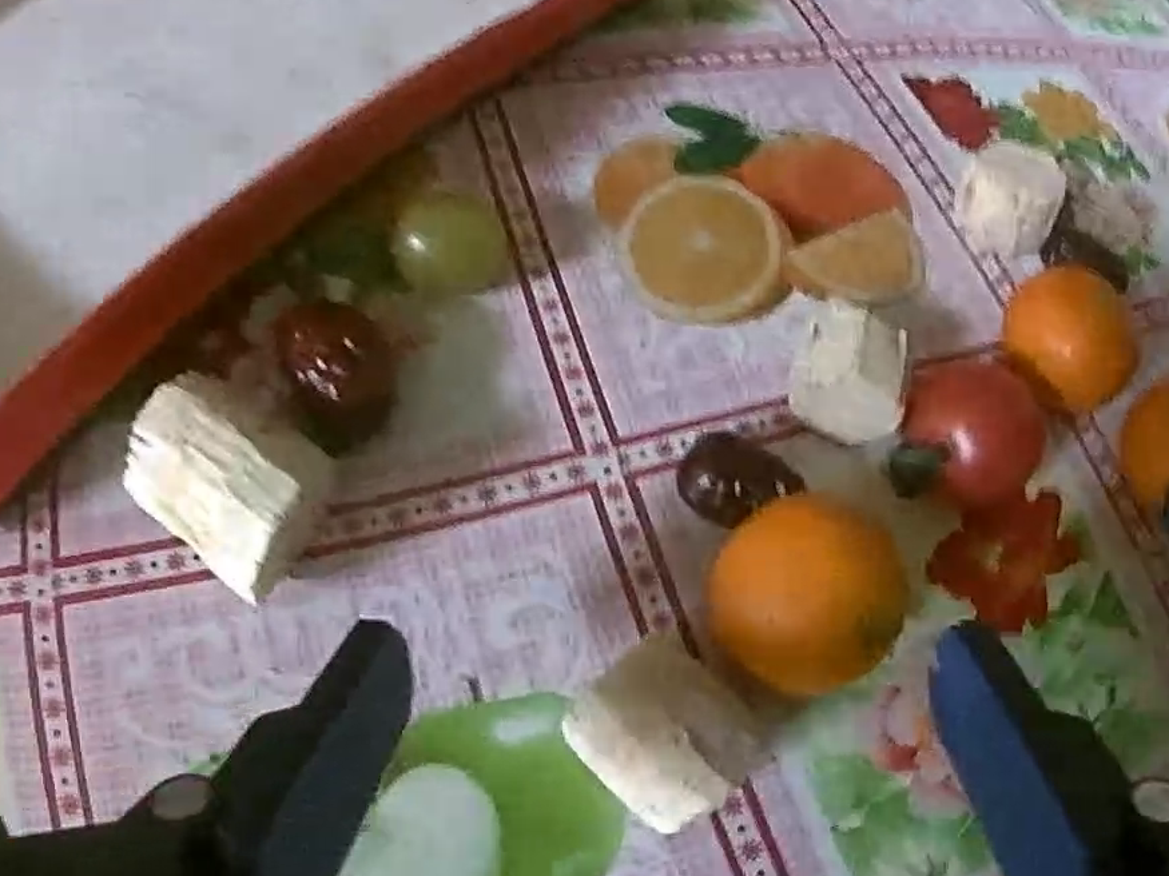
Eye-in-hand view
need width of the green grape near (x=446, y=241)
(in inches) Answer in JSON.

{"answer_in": 1.0}

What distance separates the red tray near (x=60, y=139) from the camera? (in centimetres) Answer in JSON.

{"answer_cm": 17.1}

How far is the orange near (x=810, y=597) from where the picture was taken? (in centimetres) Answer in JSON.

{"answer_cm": 12.9}

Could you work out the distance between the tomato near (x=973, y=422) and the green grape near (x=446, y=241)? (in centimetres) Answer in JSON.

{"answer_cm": 11.5}

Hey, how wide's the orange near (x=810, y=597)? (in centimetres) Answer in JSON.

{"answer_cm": 3.4}

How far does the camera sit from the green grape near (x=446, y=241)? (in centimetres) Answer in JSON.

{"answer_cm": 16.7}

